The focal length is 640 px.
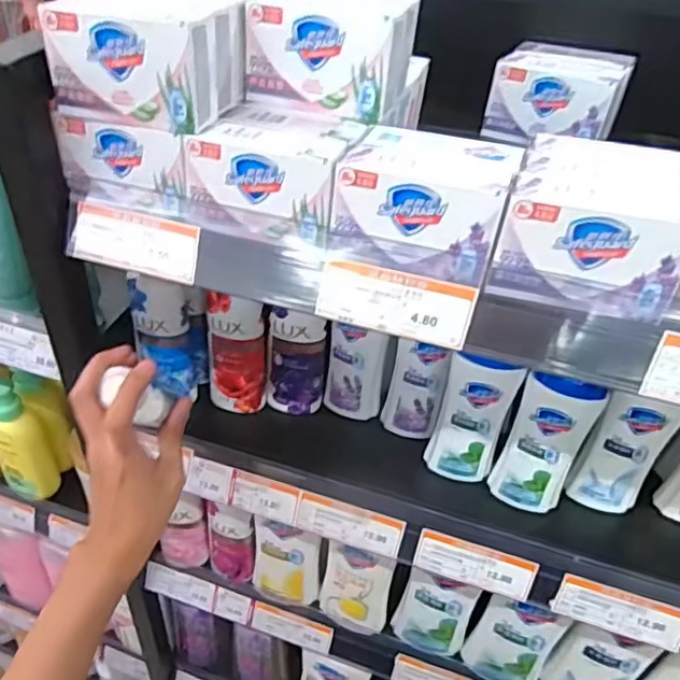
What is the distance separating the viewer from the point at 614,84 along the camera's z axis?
0.572 meters

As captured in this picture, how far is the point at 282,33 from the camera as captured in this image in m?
0.439

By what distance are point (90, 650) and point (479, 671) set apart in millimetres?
422

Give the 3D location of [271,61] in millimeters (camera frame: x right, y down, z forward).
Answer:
(-48, -180, 447)

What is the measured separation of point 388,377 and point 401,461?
0.084 metres

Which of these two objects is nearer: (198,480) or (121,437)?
(121,437)

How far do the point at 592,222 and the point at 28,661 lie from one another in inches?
17.81

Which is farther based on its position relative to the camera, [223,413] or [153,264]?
[223,413]

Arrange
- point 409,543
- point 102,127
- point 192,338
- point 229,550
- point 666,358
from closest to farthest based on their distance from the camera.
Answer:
point 666,358 → point 102,127 → point 409,543 → point 192,338 → point 229,550

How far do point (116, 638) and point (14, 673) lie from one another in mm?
638

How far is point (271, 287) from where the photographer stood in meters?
0.566

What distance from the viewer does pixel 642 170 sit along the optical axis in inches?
16.27

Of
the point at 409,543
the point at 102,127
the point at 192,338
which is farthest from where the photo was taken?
the point at 192,338

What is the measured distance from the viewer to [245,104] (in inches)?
18.17

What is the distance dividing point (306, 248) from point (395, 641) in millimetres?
475

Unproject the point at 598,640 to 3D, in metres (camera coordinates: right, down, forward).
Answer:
(0.239, 0.282, 0.586)

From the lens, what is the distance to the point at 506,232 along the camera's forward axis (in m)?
0.383

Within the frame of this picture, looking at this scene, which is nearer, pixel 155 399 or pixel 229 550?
pixel 155 399

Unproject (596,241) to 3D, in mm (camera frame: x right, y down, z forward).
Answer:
(137, -50, 373)

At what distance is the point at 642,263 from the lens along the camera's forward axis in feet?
1.224

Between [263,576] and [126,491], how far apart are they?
0.996 feet

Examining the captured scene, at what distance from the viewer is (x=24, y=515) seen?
2.448ft

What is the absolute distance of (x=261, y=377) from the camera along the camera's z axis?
616 millimetres
